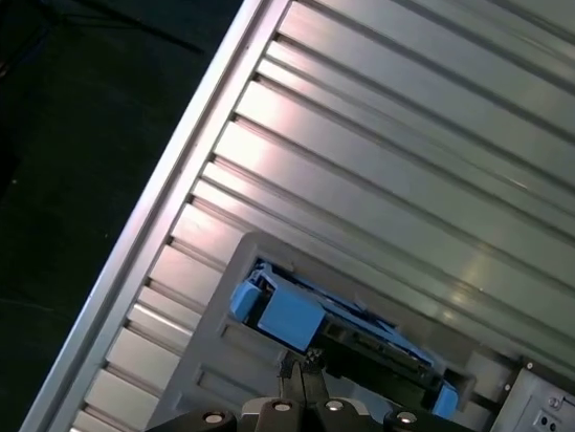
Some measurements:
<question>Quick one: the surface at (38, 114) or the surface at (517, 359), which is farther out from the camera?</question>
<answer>surface at (38, 114)</answer>
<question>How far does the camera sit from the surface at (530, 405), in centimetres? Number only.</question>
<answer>33.9</answer>
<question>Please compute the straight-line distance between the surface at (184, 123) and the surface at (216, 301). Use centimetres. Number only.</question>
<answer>15.4</answer>
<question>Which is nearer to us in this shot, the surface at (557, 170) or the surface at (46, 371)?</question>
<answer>surface at (557, 170)</answer>
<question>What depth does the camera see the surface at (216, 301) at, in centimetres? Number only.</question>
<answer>34.4</answer>
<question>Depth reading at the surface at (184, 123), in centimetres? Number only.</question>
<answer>35.3</answer>
